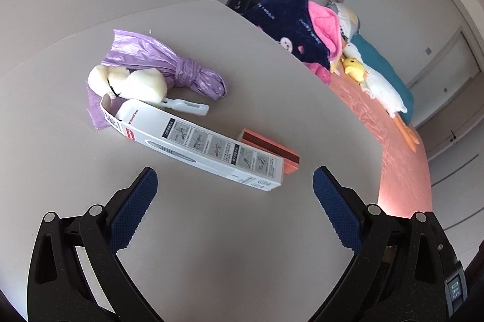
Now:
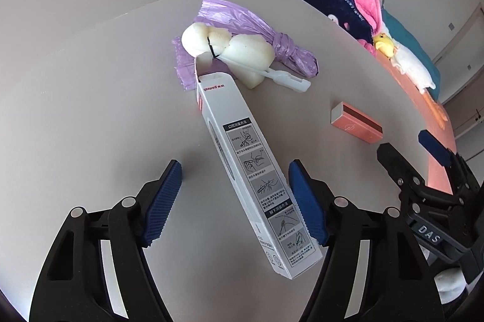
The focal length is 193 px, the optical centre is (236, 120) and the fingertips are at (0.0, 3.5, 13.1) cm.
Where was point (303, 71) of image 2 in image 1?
[208, 94]
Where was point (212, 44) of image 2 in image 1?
[111, 85]
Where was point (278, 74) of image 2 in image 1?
[176, 103]
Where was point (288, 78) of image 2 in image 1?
[185, 105]
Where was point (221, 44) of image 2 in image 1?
[120, 83]
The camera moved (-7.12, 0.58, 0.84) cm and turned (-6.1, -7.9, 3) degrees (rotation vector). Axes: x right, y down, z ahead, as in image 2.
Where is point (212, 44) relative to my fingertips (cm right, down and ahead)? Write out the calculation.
In image 1: (111, 85)
Lens distortion: too large to triangulate
Estimated depth ≈ 13.5 cm
Right of the camera ≈ -1.8 cm
Down from the camera ≈ -5.7 cm
From the fingertips = (right, down, depth) − fingertips = (-1.8, -5.7, 13.5) − (0.0, 3.5, 13.1) = (-1.8, -9.2, 0.4) cm
Would closing now pinch that exact spot? no
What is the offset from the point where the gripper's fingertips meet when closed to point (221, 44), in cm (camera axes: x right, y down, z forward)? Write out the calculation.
In image 1: (120, 83)
Lens distortion: too large to triangulate
Estimated depth ≈ 13.6 cm
Right of the camera ≈ -1.1 cm
Down from the camera ≈ -5.7 cm
From the fingertips = (right, down, depth) − fingertips = (-1.1, -5.7, 13.6) − (0.0, 3.5, 13.1) = (-1.1, -9.2, 0.5) cm
Would closing now pinch that exact spot? no
